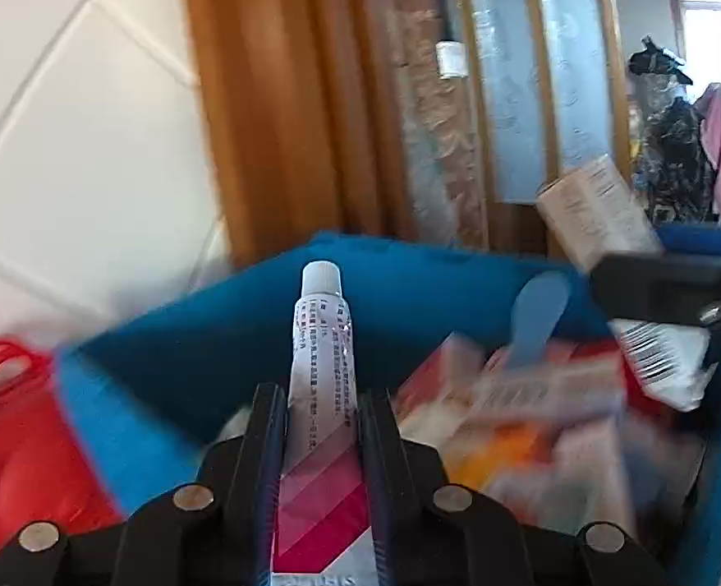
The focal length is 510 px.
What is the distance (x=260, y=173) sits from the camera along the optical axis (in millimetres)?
778

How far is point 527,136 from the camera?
1.378 m

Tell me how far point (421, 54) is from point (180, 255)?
0.771 metres

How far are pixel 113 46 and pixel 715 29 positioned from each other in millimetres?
4074

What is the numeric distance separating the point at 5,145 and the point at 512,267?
0.631 meters

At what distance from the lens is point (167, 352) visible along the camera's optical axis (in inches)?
21.37

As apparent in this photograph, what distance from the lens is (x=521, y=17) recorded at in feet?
4.032

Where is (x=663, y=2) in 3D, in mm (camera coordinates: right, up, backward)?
(2309, 2095, -2783)

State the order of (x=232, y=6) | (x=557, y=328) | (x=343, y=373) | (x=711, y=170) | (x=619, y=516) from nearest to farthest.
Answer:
1. (x=343, y=373)
2. (x=619, y=516)
3. (x=557, y=328)
4. (x=232, y=6)
5. (x=711, y=170)

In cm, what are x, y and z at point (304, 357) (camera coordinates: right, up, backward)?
(-1.5, -1.7, -13.4)

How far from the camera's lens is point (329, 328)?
5.53 inches

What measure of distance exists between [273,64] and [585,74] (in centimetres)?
92.9

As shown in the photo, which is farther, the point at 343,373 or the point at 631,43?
the point at 631,43

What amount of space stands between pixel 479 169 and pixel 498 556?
52.84 inches

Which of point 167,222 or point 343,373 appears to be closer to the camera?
point 343,373

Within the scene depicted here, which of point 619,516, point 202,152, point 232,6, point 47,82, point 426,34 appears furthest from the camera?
point 426,34

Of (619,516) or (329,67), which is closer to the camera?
(619,516)

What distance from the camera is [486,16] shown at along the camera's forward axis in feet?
4.208

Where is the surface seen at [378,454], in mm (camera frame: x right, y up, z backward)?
(4, -30, -92)

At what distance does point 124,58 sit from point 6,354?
46.3 cm

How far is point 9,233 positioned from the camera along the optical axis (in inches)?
21.05

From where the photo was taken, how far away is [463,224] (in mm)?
1280

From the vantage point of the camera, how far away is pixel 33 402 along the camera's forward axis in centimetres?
47.3
